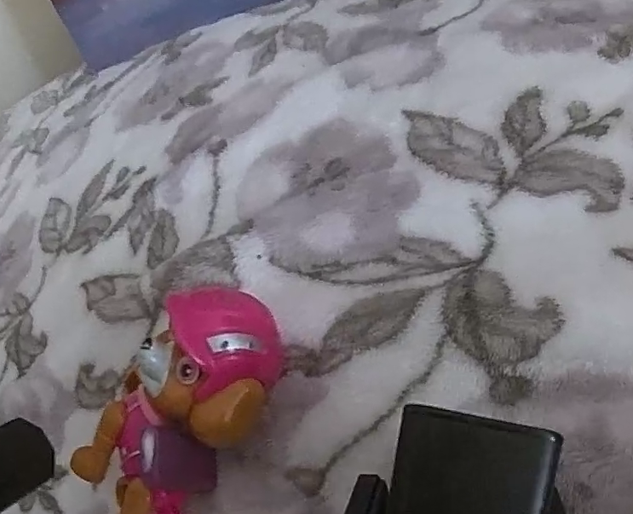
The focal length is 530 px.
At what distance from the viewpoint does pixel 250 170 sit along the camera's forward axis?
21.3 cm

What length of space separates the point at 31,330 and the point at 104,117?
14.4 cm

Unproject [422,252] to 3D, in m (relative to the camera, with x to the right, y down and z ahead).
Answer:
(0.032, -0.001, 0.158)

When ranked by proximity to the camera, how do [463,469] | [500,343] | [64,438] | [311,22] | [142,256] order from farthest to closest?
[311,22]
[142,256]
[64,438]
[500,343]
[463,469]

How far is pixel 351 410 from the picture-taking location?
0.140 meters

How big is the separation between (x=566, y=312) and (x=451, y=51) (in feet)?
0.433

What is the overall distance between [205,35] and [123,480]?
262 mm

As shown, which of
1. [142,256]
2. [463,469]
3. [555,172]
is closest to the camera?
[463,469]

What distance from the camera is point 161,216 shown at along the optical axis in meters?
0.222

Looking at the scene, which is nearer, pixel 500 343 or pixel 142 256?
pixel 500 343

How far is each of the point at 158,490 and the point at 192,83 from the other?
0.219 meters

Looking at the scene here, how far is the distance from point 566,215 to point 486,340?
0.048 metres

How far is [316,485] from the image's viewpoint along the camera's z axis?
13.3 centimetres

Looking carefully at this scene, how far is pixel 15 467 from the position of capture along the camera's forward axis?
0.371ft

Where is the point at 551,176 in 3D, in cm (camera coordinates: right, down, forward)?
(7.4, -2.8, 15.6)

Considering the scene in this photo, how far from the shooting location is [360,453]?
133 mm

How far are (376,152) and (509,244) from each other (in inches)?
2.56

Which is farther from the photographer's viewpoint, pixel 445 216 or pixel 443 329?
pixel 445 216

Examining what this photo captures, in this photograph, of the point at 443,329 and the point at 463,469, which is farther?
the point at 443,329

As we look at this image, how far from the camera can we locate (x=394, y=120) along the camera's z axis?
0.196 meters

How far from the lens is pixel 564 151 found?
159mm

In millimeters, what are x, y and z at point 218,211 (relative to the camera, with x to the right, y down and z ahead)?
(-39, -19, 207)

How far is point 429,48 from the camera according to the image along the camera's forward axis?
0.216 meters
